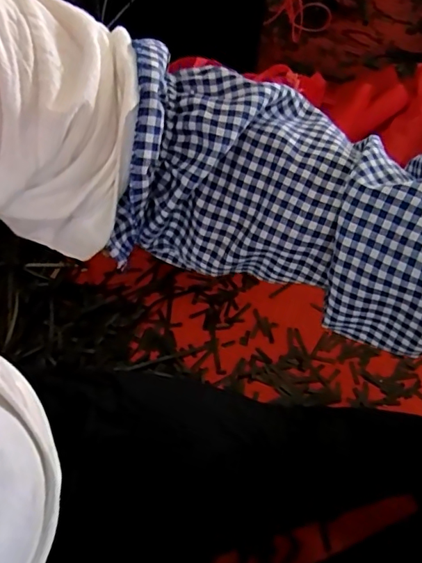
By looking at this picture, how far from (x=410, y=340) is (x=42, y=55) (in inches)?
8.86

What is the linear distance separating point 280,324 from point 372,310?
77.2 centimetres

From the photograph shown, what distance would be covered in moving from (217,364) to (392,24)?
187.4 cm

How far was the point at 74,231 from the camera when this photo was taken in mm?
291

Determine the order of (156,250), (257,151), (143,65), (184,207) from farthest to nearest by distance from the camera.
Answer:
1. (156,250)
2. (184,207)
3. (257,151)
4. (143,65)

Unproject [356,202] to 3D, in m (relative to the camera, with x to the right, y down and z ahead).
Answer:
(0.075, -0.041, 0.227)

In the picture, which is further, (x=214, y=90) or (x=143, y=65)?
(x=214, y=90)

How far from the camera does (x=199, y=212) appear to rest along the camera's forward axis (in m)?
0.267

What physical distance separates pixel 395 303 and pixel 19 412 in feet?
1.044

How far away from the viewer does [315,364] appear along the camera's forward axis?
937 mm

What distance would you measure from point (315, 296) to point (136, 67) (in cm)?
83.4

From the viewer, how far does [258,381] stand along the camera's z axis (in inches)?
36.03

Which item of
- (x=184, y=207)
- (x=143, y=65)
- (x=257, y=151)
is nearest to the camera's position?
(x=143, y=65)

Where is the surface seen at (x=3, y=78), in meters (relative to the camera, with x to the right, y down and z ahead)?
(-0.084, -0.085, 0.202)

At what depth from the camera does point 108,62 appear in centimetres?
23.2

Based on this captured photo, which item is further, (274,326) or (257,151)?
(274,326)

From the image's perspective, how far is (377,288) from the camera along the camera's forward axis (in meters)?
0.230

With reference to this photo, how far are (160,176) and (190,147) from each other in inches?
0.94

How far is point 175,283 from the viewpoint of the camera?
1.070 metres

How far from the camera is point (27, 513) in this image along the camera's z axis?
14.26 inches

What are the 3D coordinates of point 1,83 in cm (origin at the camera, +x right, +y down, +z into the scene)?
(-8.5, -8.3, 20.3)

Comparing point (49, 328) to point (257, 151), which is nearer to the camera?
point (257, 151)

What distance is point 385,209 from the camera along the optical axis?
22.1cm
